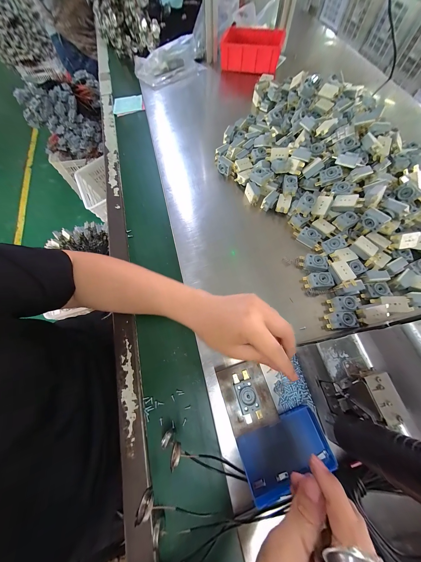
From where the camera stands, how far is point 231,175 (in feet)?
1.506

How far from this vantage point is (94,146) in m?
1.155

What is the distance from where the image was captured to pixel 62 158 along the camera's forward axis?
4.008 feet

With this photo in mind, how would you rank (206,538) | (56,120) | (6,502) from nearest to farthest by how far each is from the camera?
(6,502)
(206,538)
(56,120)

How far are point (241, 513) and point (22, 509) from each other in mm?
237

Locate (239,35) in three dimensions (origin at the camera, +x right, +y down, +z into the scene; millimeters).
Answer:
(97, -818, 632)

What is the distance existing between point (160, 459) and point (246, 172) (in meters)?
0.555

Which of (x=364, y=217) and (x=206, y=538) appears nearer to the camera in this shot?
(x=206, y=538)

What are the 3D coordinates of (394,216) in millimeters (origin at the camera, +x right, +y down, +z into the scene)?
(332, -117, 343)

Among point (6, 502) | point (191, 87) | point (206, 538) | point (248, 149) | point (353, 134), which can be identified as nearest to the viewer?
point (6, 502)

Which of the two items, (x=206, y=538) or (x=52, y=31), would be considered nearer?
(x=206, y=538)

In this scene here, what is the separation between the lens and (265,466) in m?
0.247

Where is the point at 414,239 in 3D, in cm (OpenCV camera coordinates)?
(36.6, -7.4, 33.9)

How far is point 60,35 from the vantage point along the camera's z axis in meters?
1.067

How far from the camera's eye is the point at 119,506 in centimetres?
32.0

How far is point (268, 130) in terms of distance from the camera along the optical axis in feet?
1.612

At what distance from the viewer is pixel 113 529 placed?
0.313 meters

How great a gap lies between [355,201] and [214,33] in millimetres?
807

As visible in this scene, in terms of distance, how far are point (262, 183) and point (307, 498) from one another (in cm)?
46.4

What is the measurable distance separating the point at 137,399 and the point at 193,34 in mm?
1108

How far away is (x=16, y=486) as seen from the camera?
196 mm

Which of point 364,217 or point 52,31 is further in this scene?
point 52,31

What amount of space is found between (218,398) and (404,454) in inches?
8.34
